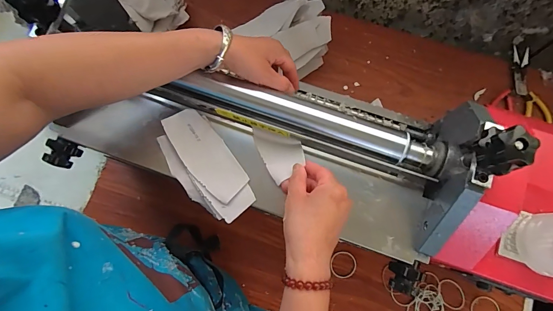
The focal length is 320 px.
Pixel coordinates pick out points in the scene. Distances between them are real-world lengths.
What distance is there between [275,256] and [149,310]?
0.35 m

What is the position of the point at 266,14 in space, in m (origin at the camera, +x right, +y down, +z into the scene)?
(-0.020, -0.274, 0.624)

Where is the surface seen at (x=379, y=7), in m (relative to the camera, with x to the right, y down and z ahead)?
(0.251, -0.361, 0.781)

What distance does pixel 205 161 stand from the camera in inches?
16.82

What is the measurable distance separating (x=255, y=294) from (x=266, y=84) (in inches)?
14.87

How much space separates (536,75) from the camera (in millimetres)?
645

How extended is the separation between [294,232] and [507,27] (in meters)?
0.73

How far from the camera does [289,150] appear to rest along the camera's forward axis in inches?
16.60

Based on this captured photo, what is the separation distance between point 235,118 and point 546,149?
0.42m

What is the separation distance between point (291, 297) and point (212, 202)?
0.534 ft

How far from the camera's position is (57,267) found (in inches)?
8.49

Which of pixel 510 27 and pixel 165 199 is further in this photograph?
pixel 510 27

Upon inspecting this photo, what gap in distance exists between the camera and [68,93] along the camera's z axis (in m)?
0.33

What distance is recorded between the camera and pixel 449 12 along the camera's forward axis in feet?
2.40

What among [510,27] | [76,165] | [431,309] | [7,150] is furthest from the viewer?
[510,27]

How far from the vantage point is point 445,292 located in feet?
1.86

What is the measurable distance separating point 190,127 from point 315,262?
24.0cm

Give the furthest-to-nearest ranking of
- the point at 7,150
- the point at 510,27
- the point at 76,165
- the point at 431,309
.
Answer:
1. the point at 510,27
2. the point at 76,165
3. the point at 431,309
4. the point at 7,150

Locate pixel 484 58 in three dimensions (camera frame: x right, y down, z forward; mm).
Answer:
(428, -199, 659)

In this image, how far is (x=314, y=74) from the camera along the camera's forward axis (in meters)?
0.67

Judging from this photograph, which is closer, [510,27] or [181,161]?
[181,161]

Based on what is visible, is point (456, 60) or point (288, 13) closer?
point (288, 13)

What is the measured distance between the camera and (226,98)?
0.42 meters
